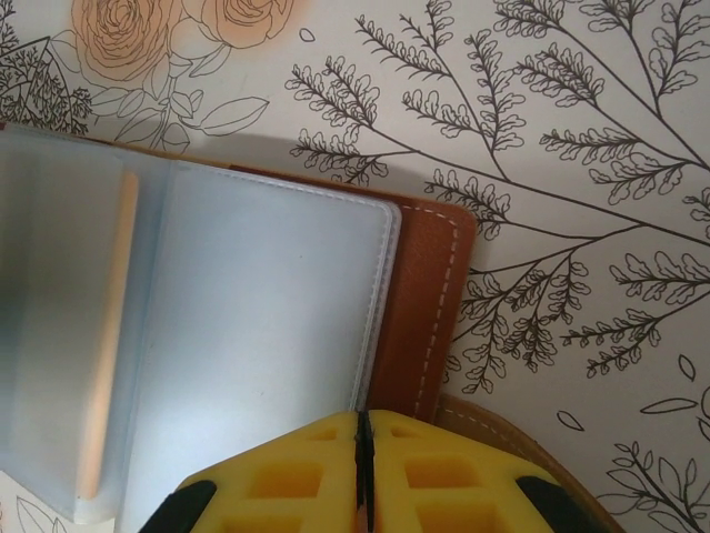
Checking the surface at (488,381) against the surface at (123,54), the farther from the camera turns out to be the surface at (123,54).
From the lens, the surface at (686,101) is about 0.08 m away.
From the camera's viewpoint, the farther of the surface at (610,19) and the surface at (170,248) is the surface at (170,248).
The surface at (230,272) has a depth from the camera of 0.10 m.
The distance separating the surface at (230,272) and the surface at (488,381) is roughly 0.06 m.
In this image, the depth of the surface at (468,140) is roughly 0.09 m.
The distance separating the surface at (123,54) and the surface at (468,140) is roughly 0.10 m.
